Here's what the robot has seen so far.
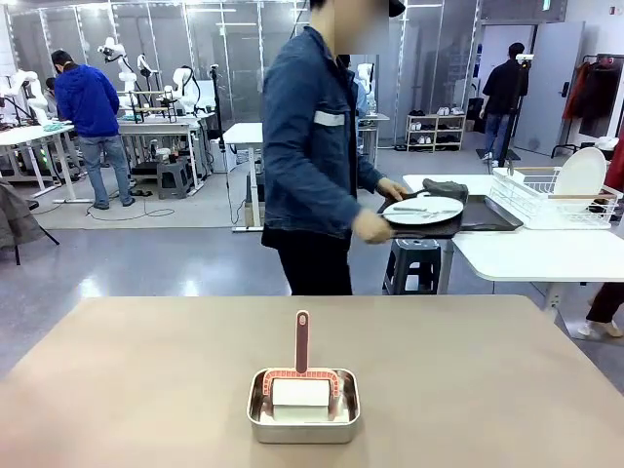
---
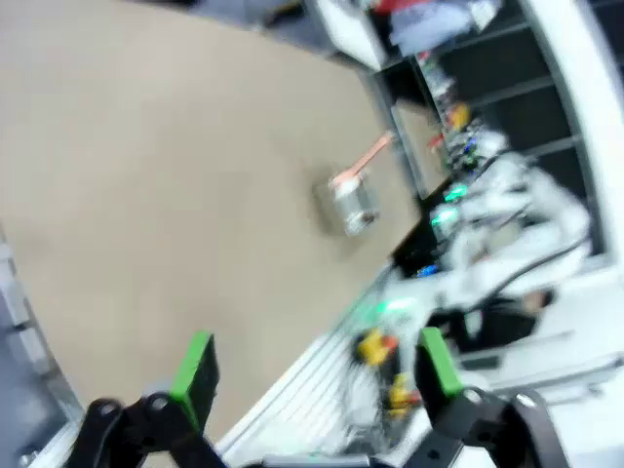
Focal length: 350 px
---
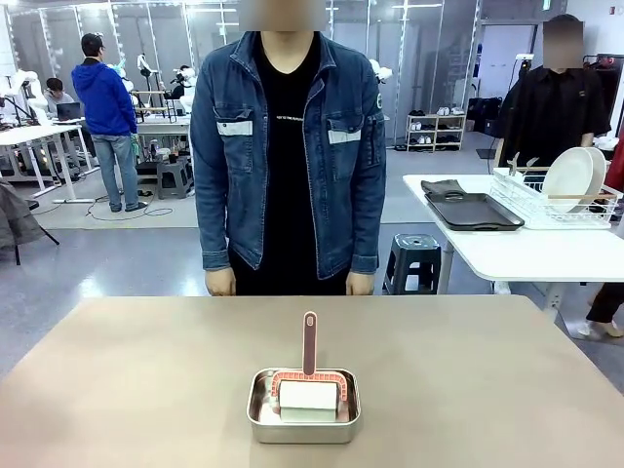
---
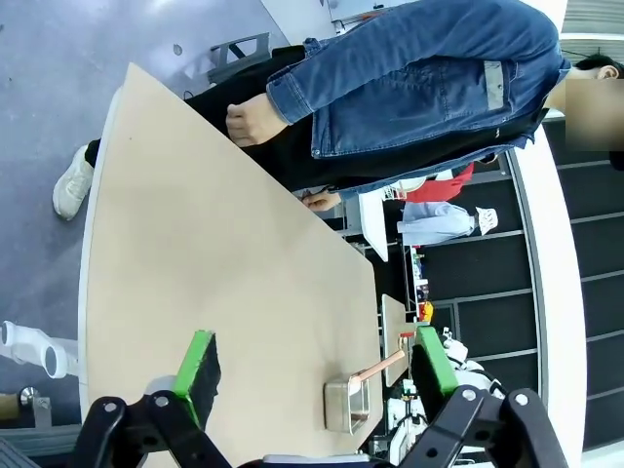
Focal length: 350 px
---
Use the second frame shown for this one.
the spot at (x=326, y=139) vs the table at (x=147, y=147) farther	the spot at (x=326, y=139)
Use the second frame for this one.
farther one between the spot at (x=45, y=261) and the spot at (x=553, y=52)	the spot at (x=553, y=52)
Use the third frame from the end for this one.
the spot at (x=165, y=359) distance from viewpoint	34.4 cm
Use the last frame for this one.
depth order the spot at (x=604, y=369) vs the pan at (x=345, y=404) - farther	the spot at (x=604, y=369)
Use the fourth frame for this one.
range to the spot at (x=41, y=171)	92.2 cm
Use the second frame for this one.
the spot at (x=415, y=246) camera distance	209.9 cm
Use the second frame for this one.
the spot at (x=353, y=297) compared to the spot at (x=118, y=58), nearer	the spot at (x=118, y=58)
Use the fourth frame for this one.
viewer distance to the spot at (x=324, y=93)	49.4 cm
